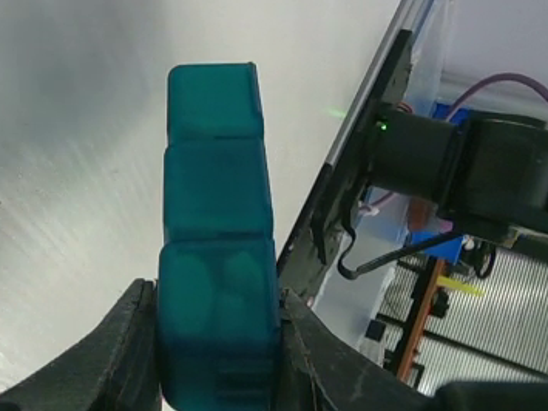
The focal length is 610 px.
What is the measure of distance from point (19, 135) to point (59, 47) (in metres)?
0.024

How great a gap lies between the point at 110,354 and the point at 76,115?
84 mm

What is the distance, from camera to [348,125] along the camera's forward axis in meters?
0.434

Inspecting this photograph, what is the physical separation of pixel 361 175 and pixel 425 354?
3.941 meters

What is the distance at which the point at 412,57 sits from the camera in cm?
56.0

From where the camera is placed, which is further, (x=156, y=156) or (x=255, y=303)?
(x=156, y=156)

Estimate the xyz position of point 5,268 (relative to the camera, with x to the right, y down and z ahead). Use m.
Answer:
(-0.068, 0.016, 0.148)

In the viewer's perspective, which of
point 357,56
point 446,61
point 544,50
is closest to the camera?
point 357,56

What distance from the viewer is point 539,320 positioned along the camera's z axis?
425.4 cm

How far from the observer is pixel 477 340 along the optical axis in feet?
13.771

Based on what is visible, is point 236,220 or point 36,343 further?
point 36,343

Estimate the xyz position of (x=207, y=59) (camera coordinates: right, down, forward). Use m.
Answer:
(-0.024, -0.052, 0.217)

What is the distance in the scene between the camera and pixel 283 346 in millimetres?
104

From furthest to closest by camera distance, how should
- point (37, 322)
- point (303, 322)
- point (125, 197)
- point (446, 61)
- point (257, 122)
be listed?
point (446, 61), point (125, 197), point (37, 322), point (257, 122), point (303, 322)

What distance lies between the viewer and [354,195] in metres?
0.465

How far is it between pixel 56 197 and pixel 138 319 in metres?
0.063

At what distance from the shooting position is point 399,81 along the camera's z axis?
0.517 meters

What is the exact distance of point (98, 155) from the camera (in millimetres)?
172

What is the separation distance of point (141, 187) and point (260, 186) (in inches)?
3.14

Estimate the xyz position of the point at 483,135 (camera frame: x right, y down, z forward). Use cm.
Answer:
(14.3, -4.8, 42.7)

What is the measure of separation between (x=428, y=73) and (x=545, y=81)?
0.183 meters

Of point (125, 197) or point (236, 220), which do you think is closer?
point (236, 220)

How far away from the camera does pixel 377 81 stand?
0.477 m
